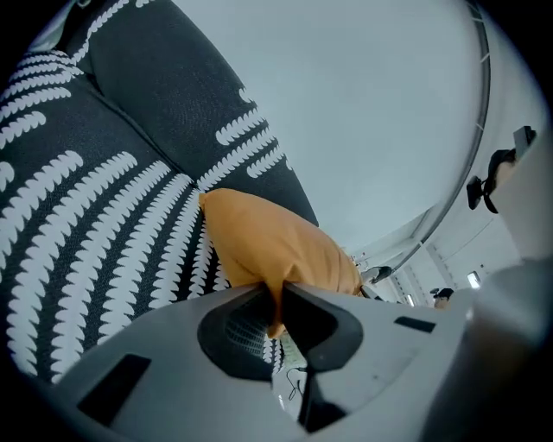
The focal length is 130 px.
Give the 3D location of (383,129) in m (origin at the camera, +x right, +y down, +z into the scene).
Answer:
(0.497, -0.415, 0.430)

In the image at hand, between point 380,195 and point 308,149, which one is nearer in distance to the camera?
point 308,149

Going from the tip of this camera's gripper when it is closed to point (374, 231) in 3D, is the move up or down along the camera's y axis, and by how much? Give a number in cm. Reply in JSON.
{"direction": "down", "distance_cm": 7.2}

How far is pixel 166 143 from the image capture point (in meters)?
0.270

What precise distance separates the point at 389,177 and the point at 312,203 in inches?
21.23

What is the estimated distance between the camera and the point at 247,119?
0.319 meters

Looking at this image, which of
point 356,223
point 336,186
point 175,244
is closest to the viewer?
point 175,244

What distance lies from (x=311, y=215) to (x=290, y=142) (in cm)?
40.3

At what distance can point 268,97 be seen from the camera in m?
0.326

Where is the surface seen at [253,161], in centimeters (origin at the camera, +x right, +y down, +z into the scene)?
(-7.3, -18.8, 39.6)

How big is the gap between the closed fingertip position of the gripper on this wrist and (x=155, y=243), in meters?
0.250

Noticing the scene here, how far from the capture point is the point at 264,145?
0.385 meters

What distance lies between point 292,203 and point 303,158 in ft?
0.661

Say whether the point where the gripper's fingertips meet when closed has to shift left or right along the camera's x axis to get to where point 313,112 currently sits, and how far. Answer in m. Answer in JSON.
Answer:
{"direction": "right", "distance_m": 0.123}

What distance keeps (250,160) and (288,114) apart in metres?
0.211

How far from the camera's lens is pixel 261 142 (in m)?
0.375

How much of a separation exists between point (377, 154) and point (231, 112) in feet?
2.225

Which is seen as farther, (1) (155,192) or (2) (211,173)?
(2) (211,173)

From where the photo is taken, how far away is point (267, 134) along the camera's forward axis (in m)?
0.373

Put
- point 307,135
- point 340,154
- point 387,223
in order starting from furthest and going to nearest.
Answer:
point 387,223, point 340,154, point 307,135

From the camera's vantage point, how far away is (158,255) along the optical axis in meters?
0.187

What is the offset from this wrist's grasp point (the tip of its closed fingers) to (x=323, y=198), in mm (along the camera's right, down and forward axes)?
(251, -163, 573)

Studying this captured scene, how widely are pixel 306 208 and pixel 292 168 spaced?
0.233m

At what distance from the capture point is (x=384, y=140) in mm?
468

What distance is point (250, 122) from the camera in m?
0.326

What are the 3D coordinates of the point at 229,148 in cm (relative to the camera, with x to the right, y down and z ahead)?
(-13.9, -20.9, 34.7)

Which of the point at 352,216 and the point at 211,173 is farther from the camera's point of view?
the point at 352,216
